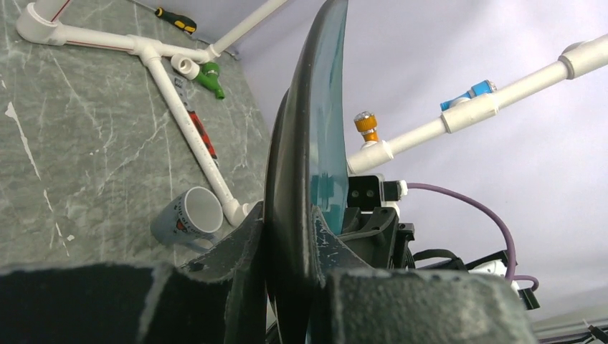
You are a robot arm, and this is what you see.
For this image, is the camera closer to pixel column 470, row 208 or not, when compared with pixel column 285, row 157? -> No.
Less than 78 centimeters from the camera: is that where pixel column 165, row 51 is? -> Yes.
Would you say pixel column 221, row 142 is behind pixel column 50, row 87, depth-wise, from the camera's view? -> Yes.
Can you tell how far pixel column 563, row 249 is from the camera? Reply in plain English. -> It's 68.8 centimeters away.
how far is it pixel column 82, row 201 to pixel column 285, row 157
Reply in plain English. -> About 38.9 centimeters.
